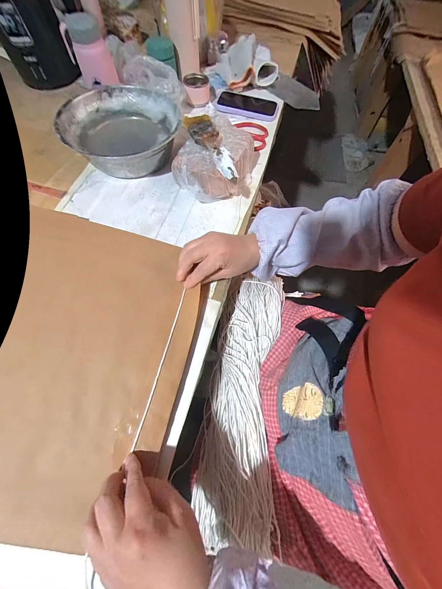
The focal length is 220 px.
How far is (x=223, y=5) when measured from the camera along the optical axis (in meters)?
0.681

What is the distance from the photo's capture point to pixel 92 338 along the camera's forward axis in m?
0.291

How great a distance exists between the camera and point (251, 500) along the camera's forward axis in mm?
292

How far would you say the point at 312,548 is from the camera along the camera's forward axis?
283mm

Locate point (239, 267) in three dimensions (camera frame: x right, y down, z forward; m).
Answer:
(0.027, -0.039, 0.328)

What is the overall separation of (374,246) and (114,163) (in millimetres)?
460

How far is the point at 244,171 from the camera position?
0.467 meters

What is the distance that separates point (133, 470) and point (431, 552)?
23.4 cm

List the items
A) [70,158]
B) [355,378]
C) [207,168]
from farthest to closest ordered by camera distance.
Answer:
[70,158]
[207,168]
[355,378]

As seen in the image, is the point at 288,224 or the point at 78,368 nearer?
the point at 78,368

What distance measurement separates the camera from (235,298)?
1.438 ft

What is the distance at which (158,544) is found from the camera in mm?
181

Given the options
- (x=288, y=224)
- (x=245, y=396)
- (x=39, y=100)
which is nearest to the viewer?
(x=288, y=224)

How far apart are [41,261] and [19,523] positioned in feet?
0.977

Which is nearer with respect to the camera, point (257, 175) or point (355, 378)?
point (355, 378)

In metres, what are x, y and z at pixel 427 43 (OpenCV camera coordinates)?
(1.108, -1.347, 1.199)

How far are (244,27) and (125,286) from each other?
1064 millimetres

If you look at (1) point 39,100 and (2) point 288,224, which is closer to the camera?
(2) point 288,224

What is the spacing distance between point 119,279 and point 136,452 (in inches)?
8.84

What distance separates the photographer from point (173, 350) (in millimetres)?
300

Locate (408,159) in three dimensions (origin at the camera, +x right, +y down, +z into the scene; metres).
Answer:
(0.887, -0.640, 1.055)

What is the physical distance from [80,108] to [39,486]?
0.646m

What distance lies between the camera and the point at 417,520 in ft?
0.402
